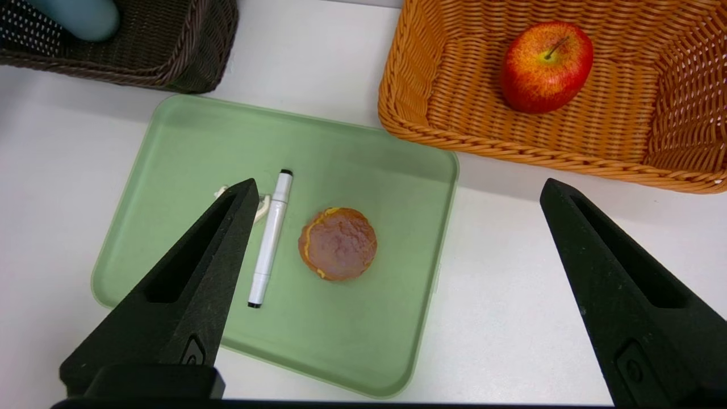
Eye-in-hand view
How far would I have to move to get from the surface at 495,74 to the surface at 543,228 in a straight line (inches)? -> 6.9
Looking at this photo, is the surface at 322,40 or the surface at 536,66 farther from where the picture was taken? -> surface at 322,40
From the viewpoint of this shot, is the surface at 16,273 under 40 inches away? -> yes
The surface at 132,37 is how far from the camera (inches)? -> 19.8
